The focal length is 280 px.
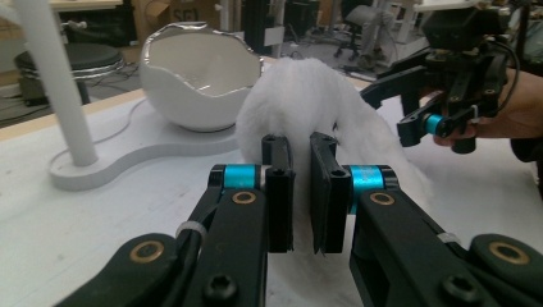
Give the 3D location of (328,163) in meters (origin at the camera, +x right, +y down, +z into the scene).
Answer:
(0.018, 0.003, 0.090)

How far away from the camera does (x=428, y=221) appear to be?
66 mm

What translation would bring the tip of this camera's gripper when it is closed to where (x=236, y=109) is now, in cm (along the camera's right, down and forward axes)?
(-4.7, -5.5, 18.2)

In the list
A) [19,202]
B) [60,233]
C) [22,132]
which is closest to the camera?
[60,233]

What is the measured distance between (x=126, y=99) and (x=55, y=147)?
0.469 feet

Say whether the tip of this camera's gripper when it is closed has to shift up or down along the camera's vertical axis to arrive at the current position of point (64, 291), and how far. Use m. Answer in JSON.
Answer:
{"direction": "down", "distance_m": 0.078}

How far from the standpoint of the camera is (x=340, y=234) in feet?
0.287

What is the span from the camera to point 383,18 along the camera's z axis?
3.151 meters

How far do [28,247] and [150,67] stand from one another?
176 mm

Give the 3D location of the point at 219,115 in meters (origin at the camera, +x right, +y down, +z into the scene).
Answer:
(-0.055, -0.040, 0.293)

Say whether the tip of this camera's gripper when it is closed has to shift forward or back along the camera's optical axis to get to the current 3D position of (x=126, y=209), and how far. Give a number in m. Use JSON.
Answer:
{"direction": "forward", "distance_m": 0.119}

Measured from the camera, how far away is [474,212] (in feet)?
0.890

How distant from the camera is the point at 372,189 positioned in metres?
0.077

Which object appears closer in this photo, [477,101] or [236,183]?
[236,183]

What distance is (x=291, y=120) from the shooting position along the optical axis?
0.116m

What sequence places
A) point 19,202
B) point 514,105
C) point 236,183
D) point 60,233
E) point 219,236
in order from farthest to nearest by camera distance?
point 514,105
point 19,202
point 60,233
point 236,183
point 219,236

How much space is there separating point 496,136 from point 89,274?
15.85 inches

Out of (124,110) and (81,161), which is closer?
(81,161)

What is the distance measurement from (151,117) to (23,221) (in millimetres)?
170

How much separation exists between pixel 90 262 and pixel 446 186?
13.36 inches

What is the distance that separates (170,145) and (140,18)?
8.573 feet

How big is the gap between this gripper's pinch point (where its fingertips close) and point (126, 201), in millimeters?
189

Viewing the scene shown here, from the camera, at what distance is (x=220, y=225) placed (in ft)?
0.208

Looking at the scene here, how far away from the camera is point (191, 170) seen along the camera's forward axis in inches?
11.20

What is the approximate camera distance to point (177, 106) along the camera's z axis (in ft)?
0.924

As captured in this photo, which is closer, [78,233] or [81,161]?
[78,233]

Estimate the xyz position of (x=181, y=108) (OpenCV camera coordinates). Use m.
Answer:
(-0.092, -0.046, 0.282)
